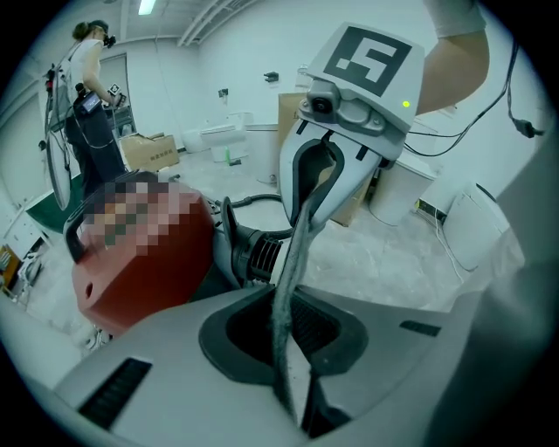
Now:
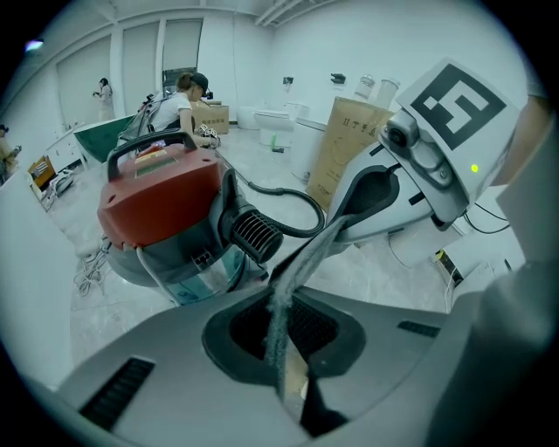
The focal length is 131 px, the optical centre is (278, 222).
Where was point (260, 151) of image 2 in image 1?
[218, 169]
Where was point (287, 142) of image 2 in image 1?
[242, 152]
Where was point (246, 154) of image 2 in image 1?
[205, 176]
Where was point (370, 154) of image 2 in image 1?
moved
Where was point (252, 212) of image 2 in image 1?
[264, 238]
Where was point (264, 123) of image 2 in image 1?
[213, 141]
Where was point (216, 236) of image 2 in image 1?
[232, 280]
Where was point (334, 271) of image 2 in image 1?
[336, 258]
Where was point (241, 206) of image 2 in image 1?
[249, 236]
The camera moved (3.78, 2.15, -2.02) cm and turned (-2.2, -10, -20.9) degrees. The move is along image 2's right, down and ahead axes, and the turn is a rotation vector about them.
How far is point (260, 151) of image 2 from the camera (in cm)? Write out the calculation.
In image 1: (218, 169)
Lens distortion: small
With the camera's turn undone = (218, 169) rotated by (2.2, 10, 20.9) degrees = (265, 152)
Disparity in x = 265 - 260 = 5 px, too small to triangulate
Depth ~ 147.7 cm
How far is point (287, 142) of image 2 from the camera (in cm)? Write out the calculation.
In image 1: (242, 152)
Lens distortion: too large to triangulate
Depth ~ 169.1 cm
